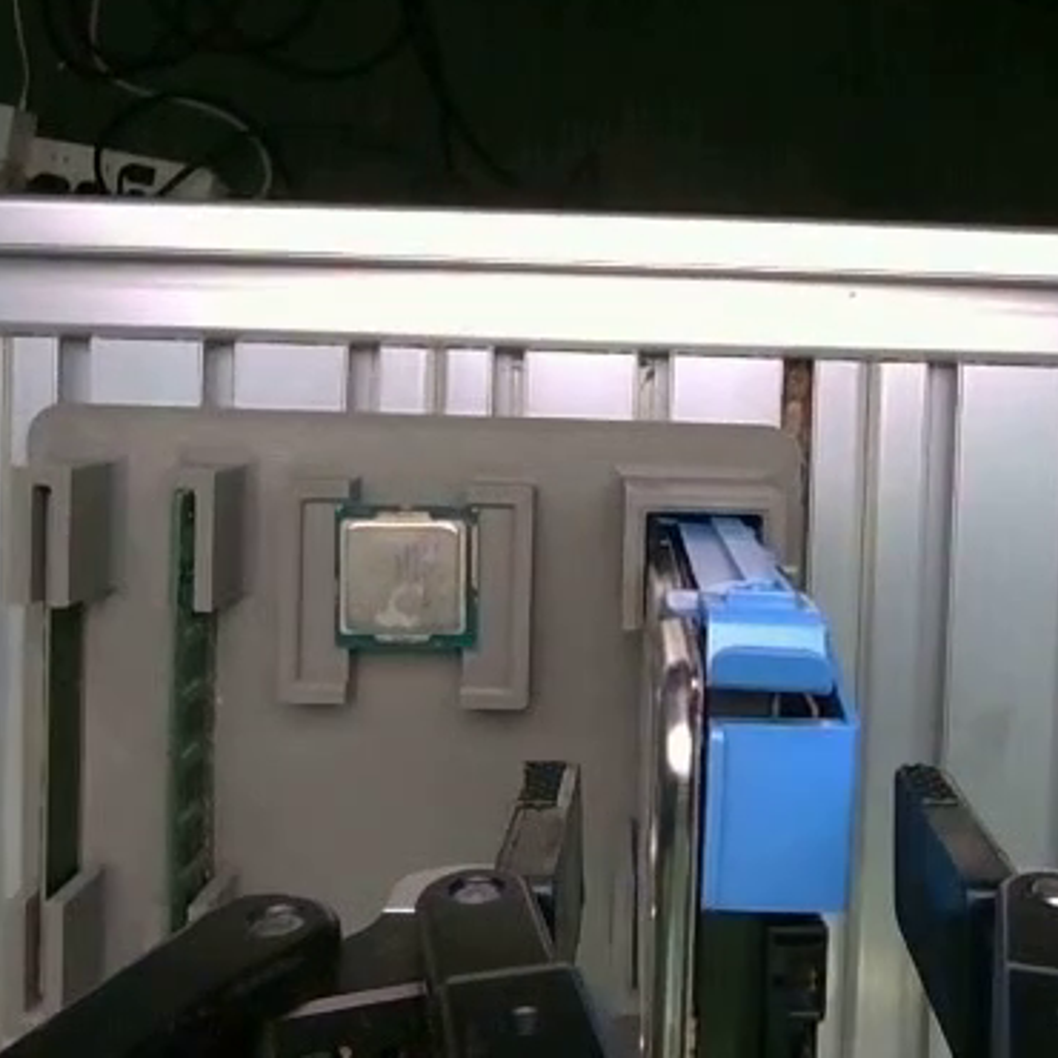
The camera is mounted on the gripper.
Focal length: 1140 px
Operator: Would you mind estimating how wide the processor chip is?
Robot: about 3.4 centimeters
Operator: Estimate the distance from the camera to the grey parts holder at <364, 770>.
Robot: about 30.4 centimeters
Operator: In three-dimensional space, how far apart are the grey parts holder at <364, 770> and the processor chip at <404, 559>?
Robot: about 6.2 centimeters
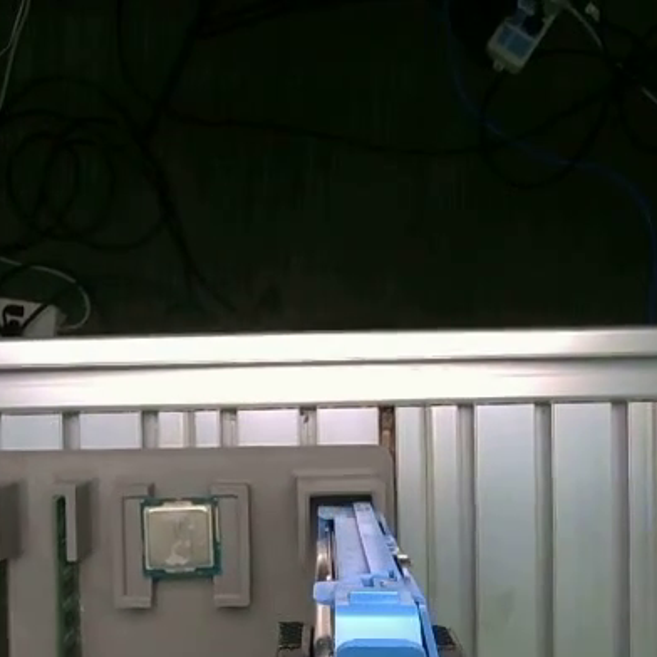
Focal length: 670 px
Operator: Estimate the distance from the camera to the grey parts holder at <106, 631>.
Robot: about 32.7 centimeters
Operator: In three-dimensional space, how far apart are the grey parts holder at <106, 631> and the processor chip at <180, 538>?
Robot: about 6.3 centimeters
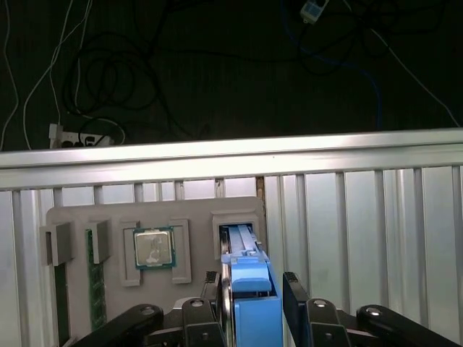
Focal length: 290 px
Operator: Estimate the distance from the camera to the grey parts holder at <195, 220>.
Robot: about 27.3 centimeters
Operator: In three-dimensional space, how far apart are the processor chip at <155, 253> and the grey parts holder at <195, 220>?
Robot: about 4.7 centimeters
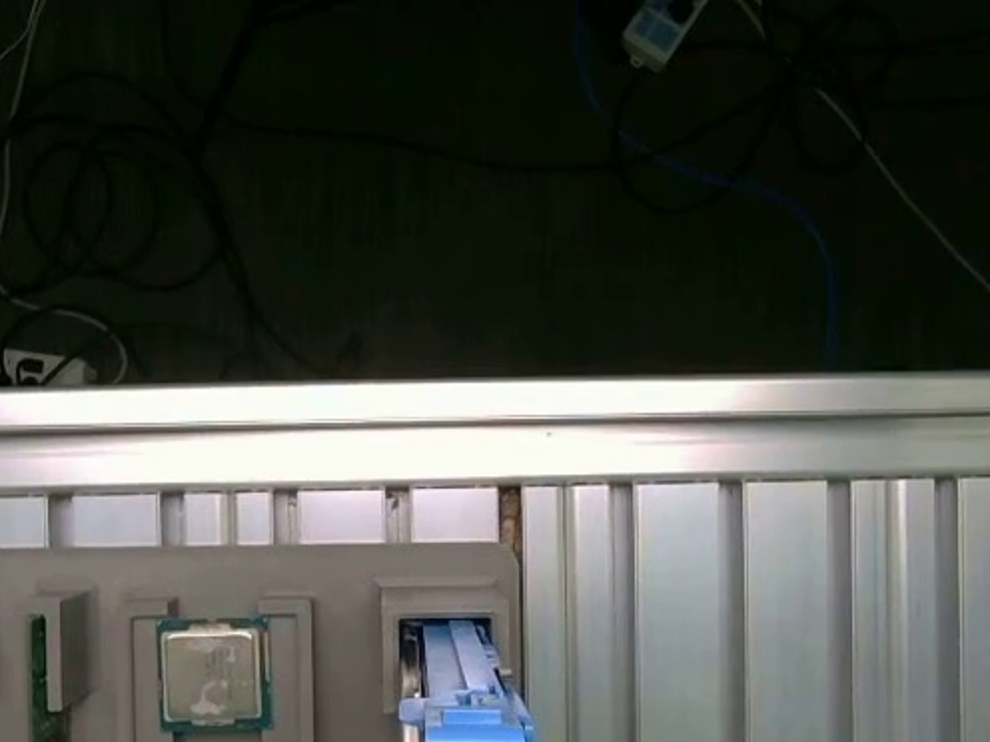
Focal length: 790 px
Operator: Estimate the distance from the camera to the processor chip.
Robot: about 26.0 centimeters
